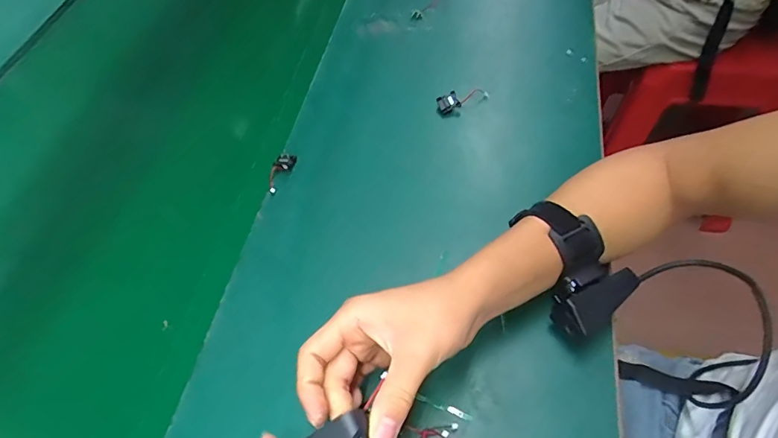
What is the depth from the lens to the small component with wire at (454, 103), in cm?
55.8
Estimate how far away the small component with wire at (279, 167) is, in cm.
52.5
